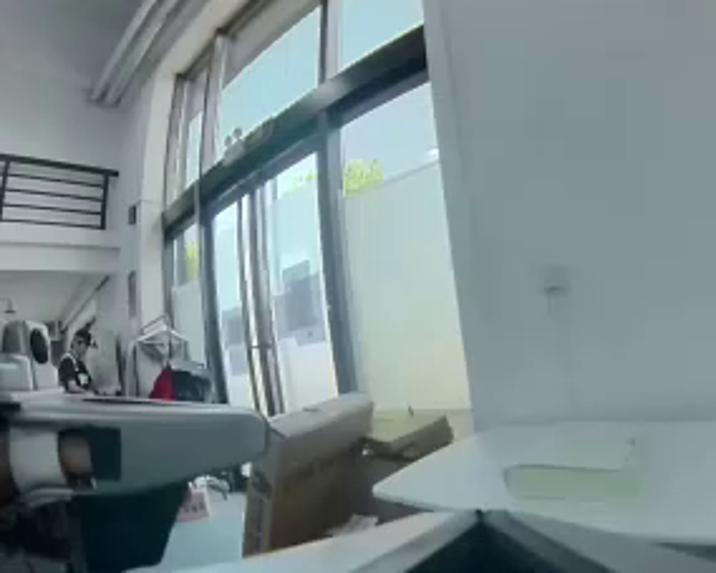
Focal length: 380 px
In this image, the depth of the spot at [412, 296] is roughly 1.99 m.
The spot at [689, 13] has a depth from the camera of 0.85 m.
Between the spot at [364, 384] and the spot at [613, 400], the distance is 1.47 m.
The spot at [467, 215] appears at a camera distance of 1.39 m.
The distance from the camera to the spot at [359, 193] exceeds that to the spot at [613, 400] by 1.37 m.
